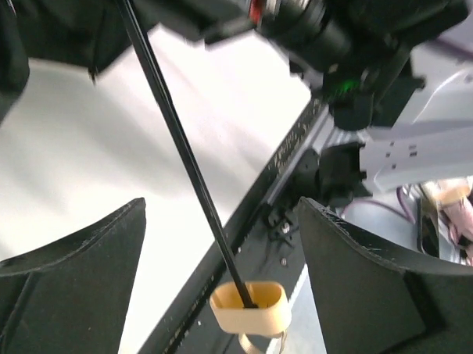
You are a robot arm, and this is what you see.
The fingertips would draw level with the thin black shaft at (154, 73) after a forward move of 2in.
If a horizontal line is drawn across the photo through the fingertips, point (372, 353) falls below it.
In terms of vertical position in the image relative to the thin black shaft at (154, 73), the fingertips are further down.
